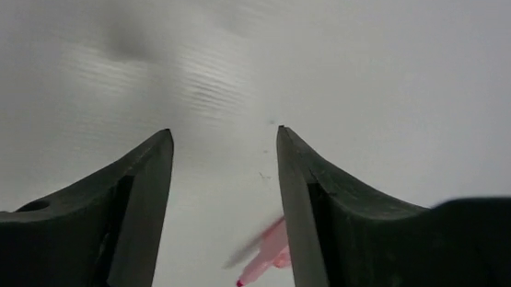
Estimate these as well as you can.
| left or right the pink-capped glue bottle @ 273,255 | right |
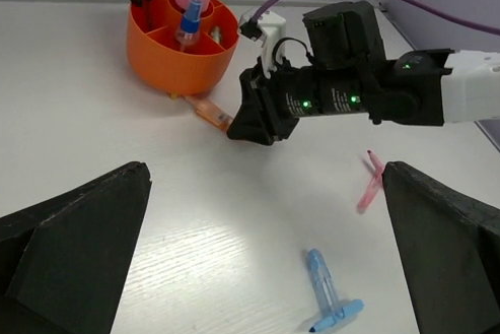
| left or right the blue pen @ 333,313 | right |
